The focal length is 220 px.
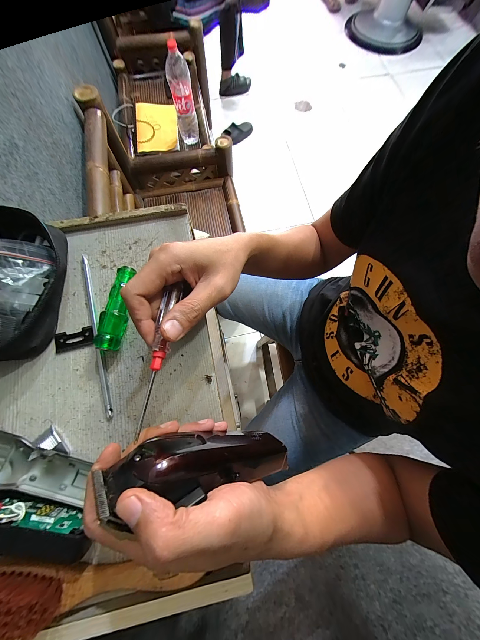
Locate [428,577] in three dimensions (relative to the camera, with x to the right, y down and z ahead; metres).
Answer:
(0.324, 0.442, 0.374)

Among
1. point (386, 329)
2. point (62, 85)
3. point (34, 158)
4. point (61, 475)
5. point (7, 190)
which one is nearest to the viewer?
point (61, 475)

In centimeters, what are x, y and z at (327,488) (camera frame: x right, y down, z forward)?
(9.6, 18.4, 23.9)

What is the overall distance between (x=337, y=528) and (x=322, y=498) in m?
0.024

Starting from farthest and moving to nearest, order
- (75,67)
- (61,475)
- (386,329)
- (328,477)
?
(75,67)
(386,329)
(328,477)
(61,475)

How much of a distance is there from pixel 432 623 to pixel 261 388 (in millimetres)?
817

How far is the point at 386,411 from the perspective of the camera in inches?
11.70

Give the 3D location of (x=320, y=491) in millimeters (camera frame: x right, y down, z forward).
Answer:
(84, 181, 229)

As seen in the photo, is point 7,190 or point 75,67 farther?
point 75,67

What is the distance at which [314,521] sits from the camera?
0.650ft

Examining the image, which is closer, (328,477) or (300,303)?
(328,477)

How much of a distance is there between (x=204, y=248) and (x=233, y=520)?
200mm

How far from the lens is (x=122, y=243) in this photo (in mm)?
275

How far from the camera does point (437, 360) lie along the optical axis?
219 mm

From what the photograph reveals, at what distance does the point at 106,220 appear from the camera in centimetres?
27.6

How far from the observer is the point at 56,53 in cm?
72.0

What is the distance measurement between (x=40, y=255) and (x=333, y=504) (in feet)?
1.317

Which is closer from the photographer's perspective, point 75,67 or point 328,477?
point 328,477

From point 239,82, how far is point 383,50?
1.107 m

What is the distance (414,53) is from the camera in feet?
5.372

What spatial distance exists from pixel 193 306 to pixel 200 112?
53.33 inches

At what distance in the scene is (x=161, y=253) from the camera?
17.9cm

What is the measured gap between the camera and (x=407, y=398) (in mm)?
245
